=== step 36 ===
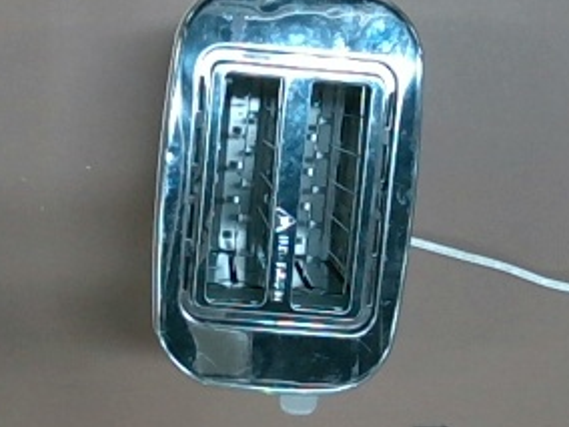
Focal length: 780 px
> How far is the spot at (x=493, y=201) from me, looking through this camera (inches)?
25.9 in
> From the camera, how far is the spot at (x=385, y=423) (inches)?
26.7 in
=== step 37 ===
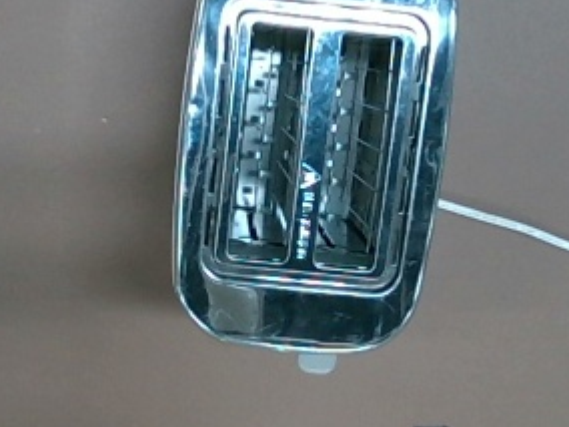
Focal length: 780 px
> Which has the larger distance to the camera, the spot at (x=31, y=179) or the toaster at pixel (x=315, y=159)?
the spot at (x=31, y=179)
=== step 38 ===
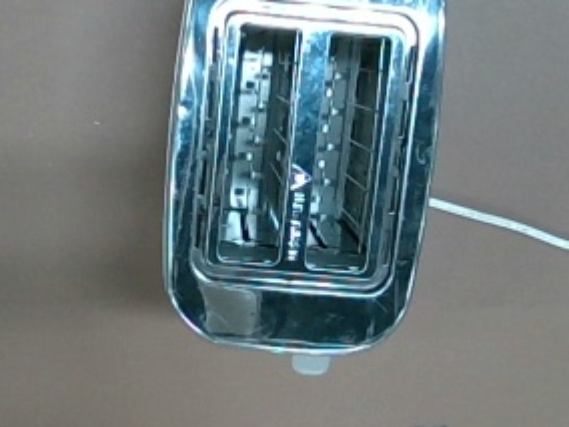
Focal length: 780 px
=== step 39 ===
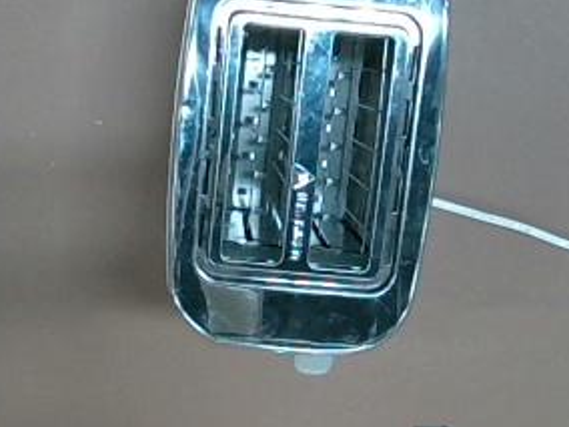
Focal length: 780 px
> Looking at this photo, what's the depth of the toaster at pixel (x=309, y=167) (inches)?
17.8 in
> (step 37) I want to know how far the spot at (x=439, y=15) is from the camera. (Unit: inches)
17.3 in
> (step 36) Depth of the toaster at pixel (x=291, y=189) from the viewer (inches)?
18.2 in
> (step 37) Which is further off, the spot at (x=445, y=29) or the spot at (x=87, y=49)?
the spot at (x=87, y=49)
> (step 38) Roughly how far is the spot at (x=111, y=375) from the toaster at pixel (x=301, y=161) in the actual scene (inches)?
11.9 in
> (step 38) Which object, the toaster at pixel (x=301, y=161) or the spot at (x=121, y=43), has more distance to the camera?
the spot at (x=121, y=43)
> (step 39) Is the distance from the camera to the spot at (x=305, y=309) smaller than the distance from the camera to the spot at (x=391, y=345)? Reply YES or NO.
YES
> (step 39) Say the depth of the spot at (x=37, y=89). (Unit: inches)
23.7 in
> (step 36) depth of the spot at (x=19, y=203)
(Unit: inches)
24.6 in
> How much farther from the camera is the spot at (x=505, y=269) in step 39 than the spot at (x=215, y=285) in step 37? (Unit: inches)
7.8 in
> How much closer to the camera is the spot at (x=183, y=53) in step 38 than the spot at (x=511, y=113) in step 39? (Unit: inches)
7.9 in
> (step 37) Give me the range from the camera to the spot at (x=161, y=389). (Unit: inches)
25.9 in
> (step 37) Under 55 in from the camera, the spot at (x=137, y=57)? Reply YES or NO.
YES
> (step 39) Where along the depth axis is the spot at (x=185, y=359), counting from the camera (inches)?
25.7 in
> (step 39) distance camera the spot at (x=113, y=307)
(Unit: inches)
25.2 in
